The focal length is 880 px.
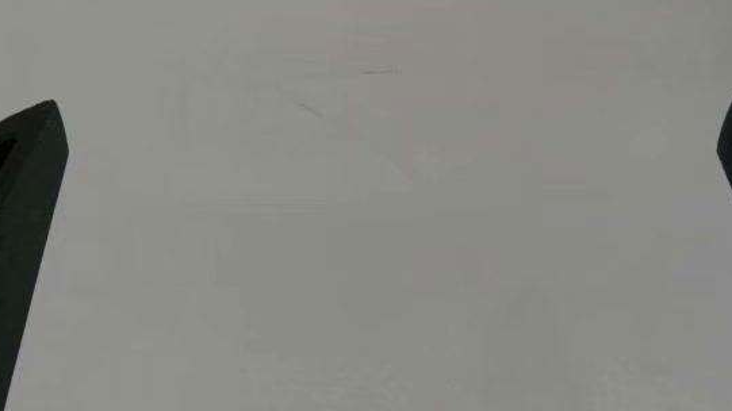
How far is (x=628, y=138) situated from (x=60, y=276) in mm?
201

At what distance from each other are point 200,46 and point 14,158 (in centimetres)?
24.9

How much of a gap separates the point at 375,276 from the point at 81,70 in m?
0.151

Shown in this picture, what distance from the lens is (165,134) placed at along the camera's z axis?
0.306 metres

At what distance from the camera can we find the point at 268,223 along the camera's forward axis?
0.275m

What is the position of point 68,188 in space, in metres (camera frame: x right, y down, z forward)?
(-0.098, -0.006, 0.283)

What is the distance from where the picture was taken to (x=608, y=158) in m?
0.310

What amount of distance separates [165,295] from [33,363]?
0.132 ft

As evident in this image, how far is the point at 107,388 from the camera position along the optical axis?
8.96 inches

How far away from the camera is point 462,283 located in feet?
0.860

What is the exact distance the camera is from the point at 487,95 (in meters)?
0.334

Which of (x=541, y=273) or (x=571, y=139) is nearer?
(x=541, y=273)

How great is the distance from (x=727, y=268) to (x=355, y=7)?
188mm

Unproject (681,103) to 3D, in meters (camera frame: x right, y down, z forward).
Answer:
(0.122, -0.040, 0.339)

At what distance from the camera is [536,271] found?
267mm

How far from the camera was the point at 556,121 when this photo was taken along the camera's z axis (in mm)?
325

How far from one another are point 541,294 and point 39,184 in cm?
17.8

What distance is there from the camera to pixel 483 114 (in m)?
0.325

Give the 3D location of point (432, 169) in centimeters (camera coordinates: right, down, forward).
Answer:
(2.2, -1.3, 30.0)
